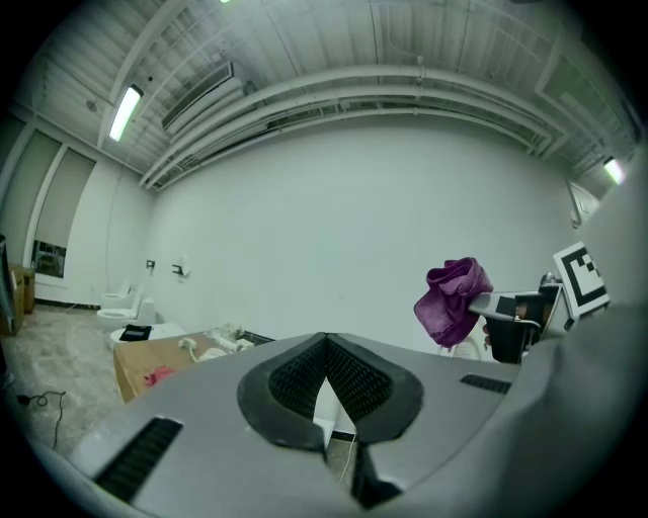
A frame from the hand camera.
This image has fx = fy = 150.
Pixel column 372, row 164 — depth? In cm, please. 101.7 cm.
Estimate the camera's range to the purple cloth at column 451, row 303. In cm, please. 17.2 cm.
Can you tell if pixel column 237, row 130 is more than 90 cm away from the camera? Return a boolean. True
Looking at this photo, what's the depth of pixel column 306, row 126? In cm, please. 128.3 cm.
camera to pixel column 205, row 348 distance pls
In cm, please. 71.2 cm.
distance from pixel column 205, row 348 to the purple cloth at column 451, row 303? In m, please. 1.164 m.
